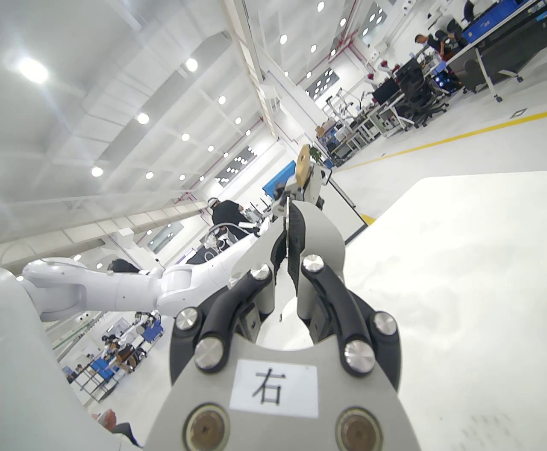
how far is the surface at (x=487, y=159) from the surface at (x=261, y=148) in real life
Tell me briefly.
About 6.07 meters.
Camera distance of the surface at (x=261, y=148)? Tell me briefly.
Depth: 7.00 meters.
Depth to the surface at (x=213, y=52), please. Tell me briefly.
Maybe 4.28 meters.
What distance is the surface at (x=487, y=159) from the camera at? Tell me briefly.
I'd say 1.64 meters.
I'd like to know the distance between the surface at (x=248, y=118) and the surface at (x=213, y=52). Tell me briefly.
I get 2.40 meters.
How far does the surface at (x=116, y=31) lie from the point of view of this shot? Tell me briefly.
Estimated at 2.53 meters.
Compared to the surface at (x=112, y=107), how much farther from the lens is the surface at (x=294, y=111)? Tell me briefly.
Roughly 2.66 meters.
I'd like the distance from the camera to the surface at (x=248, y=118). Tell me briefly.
Approximately 6.60 meters.
